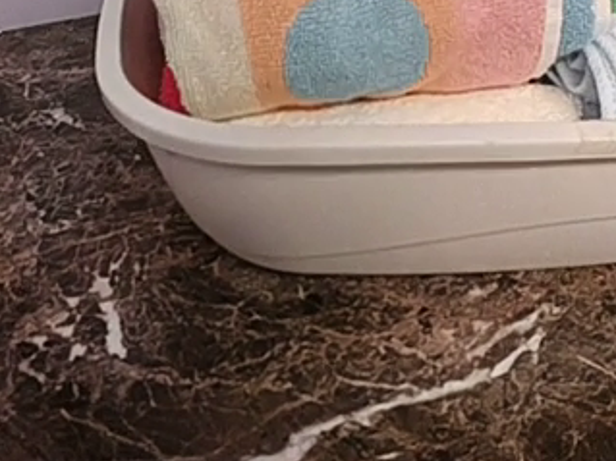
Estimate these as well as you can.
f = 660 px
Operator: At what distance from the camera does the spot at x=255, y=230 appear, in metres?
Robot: 0.207 metres
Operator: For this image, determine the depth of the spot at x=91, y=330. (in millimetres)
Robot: 222 millimetres
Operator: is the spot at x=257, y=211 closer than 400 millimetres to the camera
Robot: Yep
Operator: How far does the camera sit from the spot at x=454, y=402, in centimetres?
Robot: 20.1 centimetres
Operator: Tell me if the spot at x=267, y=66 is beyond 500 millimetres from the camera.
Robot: Nope
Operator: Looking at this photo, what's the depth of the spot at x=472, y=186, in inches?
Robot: 7.3 inches
